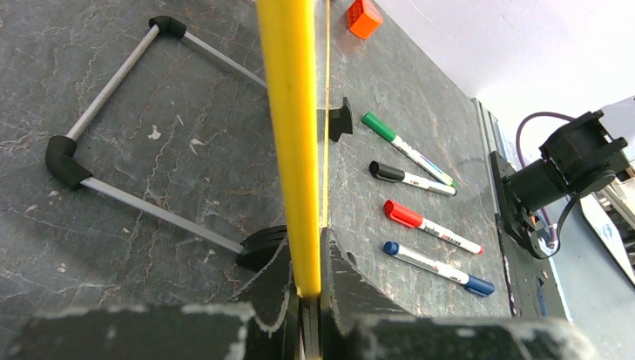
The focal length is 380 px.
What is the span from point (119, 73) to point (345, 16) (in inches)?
15.55

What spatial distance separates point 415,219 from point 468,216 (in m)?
0.137

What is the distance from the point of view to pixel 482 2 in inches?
27.37

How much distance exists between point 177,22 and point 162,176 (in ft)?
0.425

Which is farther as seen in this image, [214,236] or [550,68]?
[550,68]

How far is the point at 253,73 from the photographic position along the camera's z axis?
311 millimetres

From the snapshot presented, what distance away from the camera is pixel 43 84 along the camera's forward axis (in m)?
0.187

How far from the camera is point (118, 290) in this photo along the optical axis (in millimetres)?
158

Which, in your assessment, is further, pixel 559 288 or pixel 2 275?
pixel 559 288

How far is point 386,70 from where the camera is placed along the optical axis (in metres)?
0.524

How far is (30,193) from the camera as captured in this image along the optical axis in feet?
0.515

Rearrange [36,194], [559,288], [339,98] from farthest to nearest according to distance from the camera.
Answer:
[559,288], [339,98], [36,194]

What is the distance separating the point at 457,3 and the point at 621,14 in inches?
10.87

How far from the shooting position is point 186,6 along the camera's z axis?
0.989ft

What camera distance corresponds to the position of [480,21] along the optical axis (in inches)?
28.10

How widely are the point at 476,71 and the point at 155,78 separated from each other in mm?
700

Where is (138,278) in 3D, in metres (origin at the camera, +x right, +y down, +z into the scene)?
(-0.080, 0.044, 0.166)

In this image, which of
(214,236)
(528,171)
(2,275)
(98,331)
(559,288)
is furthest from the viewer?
(528,171)

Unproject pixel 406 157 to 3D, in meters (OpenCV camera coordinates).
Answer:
(0.097, -0.024, 0.412)

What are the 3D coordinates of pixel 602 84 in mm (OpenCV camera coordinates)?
(558, -186, 737)

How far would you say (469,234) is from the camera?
0.413 metres

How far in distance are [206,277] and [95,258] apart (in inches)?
1.98
